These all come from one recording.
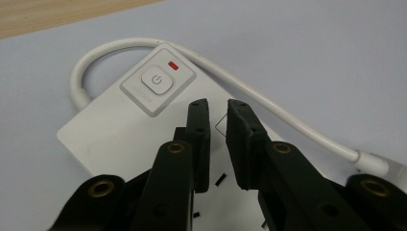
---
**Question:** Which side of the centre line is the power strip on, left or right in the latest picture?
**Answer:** Left

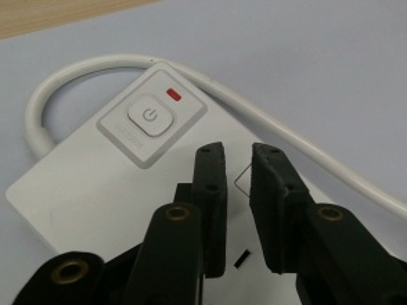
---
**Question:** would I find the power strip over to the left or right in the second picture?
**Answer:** Left

